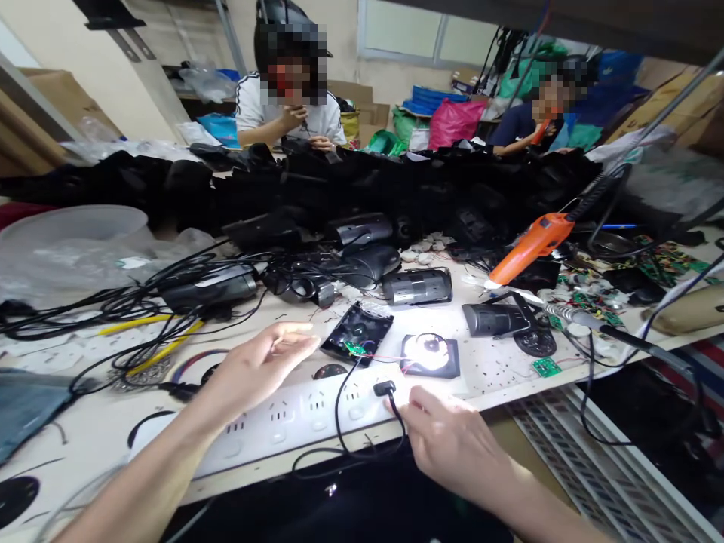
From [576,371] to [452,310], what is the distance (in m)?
0.23

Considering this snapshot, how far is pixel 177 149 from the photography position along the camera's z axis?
2.691ft

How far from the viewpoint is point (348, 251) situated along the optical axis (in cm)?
42.5

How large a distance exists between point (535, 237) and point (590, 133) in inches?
119.95

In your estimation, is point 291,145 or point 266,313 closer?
point 266,313

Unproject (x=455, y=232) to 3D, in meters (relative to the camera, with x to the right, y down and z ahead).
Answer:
(0.229, -0.125, 0.553)

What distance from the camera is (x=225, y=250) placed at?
19.82 inches

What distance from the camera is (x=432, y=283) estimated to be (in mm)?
396

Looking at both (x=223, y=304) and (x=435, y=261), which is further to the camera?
(x=435, y=261)

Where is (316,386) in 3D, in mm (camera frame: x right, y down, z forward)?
(-55, 191, 314)

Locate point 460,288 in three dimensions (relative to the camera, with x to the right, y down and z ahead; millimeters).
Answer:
(202, 45, 463)

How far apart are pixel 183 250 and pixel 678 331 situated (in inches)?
37.39

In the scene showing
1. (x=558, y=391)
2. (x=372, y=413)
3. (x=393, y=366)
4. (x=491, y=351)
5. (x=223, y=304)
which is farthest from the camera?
(x=558, y=391)

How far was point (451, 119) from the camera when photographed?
1.86m

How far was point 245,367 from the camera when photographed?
0.24m

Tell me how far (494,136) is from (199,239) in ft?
5.35

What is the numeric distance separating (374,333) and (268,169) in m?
0.62

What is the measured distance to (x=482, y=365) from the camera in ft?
1.16

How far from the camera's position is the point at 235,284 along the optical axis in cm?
39.5

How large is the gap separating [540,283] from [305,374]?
0.48m

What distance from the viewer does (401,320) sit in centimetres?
40.9

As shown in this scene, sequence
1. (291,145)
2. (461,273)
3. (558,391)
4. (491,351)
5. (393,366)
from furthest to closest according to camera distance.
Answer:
(291,145), (558,391), (461,273), (491,351), (393,366)
